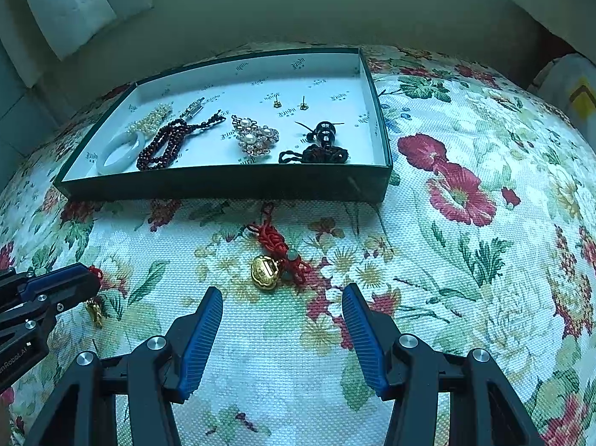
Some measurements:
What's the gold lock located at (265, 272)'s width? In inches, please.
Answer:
Around 0.7 in
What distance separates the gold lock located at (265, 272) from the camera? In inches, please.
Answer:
Around 5.8 in
